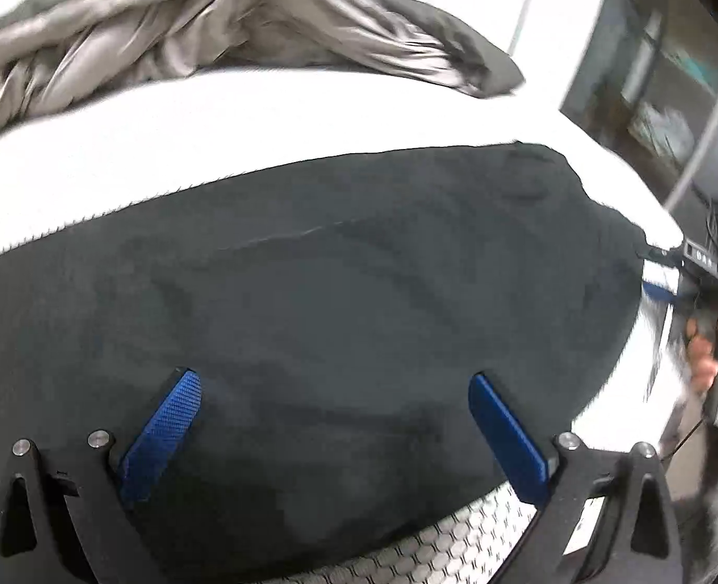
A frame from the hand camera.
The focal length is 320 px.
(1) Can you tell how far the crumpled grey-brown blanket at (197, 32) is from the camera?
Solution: I'd say 0.382 metres.
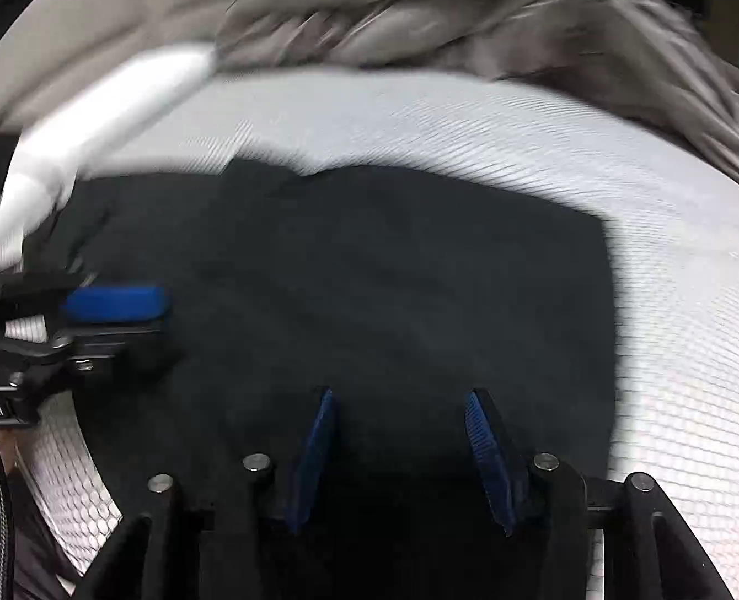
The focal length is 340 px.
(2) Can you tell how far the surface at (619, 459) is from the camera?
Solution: I'd say 0.121 metres.
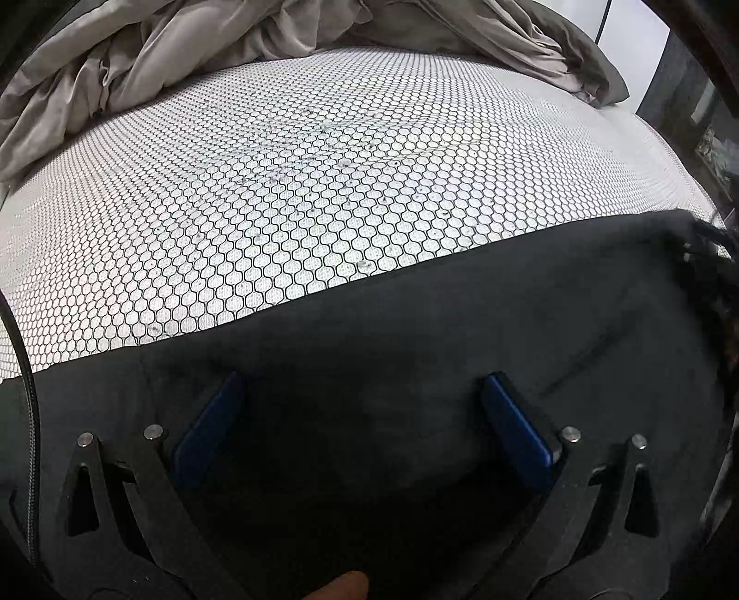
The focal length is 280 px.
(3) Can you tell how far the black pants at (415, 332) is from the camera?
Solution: I'd say 0.127 metres.
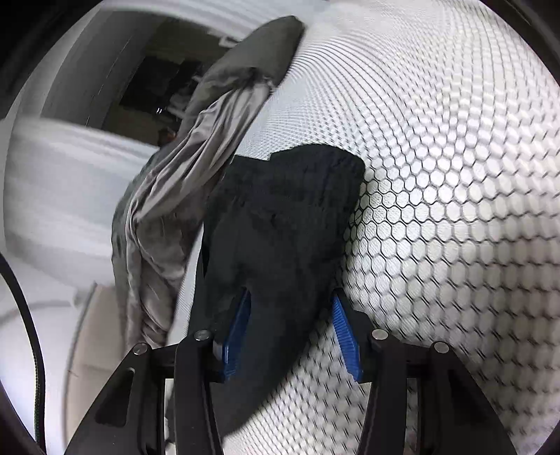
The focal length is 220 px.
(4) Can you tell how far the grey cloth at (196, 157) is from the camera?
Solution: I'd say 0.525 metres.
